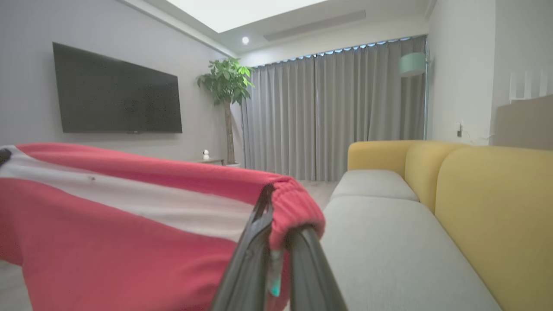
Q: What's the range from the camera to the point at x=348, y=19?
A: Approximately 2.881 meters.
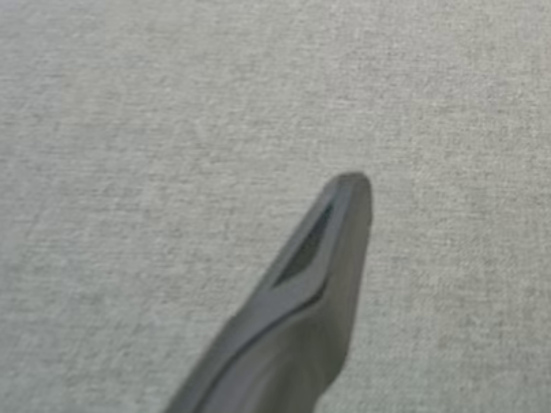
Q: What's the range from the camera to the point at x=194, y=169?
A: Approximately 0.196 meters.
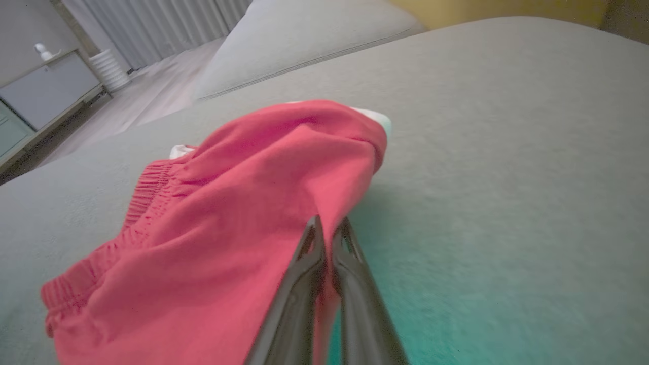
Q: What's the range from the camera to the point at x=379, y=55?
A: Approximately 0.302 meters.
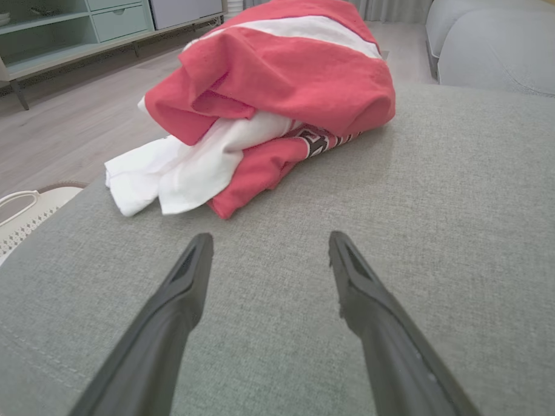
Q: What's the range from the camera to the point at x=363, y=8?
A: Approximately 3.087 meters.
